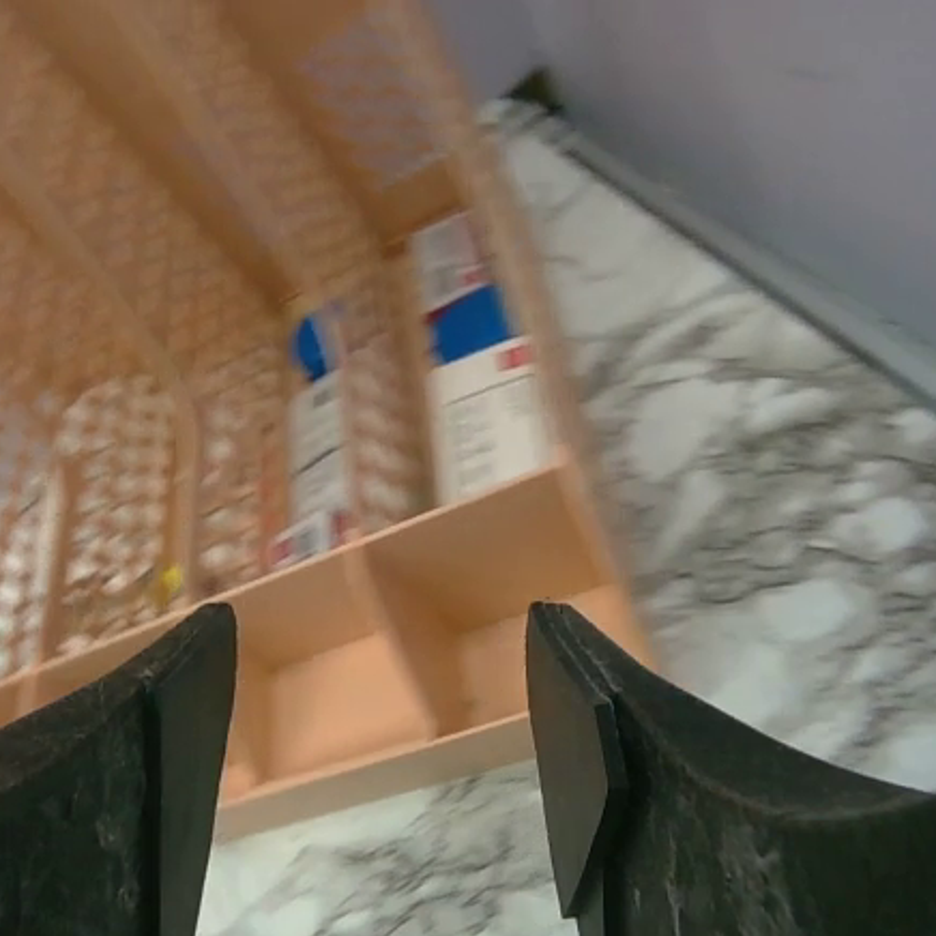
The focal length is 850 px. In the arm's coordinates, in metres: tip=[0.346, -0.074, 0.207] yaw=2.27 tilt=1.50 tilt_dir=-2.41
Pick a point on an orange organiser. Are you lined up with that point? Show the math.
Orange organiser: at (41, 226)
Going straight down, the gripper lands at: (672, 851)
Error right in the picture: about -0.246 m
Error up in the picture: about 0.329 m
Picture right, in the arm's axes = (cos(yaw), sin(yaw)) = (cos(2.27), sin(2.27)) = (-0.644, 0.765)
Picture up, in the arm's axes = (-sin(yaw), cos(yaw)) = (-0.765, -0.644)
Move = error right * picture right + error up * picture up = -0.246 * (-0.644, 0.765) + 0.329 * (-0.765, -0.644) = (-0.093, -0.400) m
Target = tip + move = (0.346, -0.074) + (-0.093, -0.400) = (0.253, -0.474) m
Distance to move = sqrt((-0.093)^2 + (-0.400)^2) = 0.411 m
Lined up (within 0.02 m)? 0.411 >= 0.02, so no
